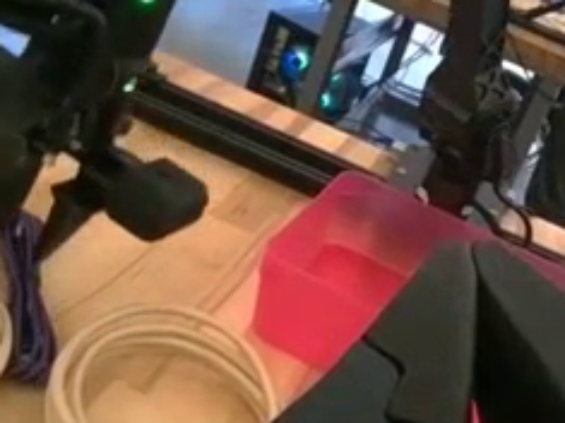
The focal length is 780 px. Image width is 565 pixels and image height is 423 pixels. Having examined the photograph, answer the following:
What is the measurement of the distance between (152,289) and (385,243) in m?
0.216

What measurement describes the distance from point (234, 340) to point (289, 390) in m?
0.049

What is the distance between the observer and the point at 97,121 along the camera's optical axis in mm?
474

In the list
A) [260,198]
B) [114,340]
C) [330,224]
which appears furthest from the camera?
[260,198]

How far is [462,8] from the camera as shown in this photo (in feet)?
2.042

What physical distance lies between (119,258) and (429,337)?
0.532 m

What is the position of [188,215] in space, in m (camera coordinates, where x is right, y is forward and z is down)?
(-0.054, 0.479, 0.001)

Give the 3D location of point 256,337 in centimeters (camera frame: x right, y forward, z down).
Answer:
(-1.6, 55.5, 8.6)

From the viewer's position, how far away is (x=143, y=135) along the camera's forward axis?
2.528ft

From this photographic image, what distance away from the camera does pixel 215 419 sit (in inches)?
18.89

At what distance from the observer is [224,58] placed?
11.435 ft

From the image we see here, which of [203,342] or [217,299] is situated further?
[217,299]

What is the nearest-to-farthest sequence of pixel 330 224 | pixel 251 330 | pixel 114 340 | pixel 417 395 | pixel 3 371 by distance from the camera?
pixel 417 395
pixel 3 371
pixel 114 340
pixel 251 330
pixel 330 224

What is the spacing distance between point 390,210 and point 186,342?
23.0 centimetres

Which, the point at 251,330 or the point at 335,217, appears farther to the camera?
the point at 335,217

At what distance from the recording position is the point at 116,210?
1.537 ft

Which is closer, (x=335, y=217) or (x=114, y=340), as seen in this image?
(x=114, y=340)

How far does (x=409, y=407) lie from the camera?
2.46 inches

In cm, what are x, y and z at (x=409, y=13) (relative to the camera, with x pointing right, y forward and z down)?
(32.4, 192.4, -50.3)

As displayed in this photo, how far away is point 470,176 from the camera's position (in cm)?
70.4

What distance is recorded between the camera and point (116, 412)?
0.465m

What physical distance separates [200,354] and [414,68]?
2.919 m

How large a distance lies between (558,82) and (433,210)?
4.839ft
